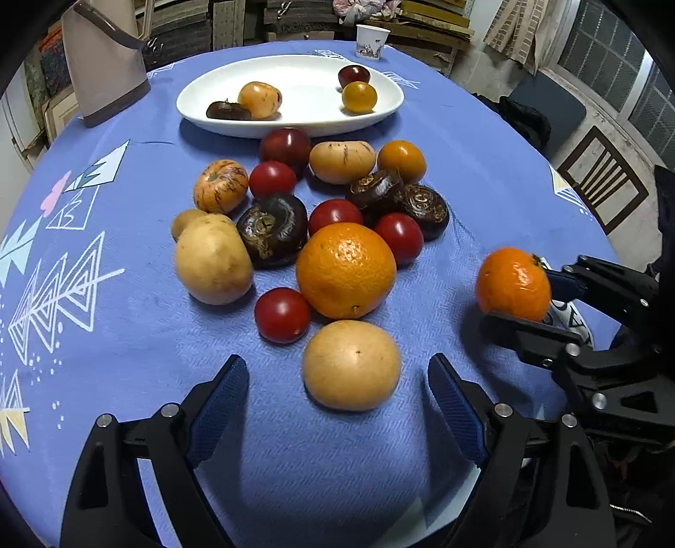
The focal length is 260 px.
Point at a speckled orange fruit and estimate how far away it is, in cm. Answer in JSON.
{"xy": [345, 267], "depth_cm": 10.7}
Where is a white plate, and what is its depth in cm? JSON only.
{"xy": [306, 80], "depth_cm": 27.6}
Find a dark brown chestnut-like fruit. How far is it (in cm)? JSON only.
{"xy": [273, 227], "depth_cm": 13.8}
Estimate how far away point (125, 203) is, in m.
0.161
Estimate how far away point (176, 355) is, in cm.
11.8
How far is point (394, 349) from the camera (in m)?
0.111
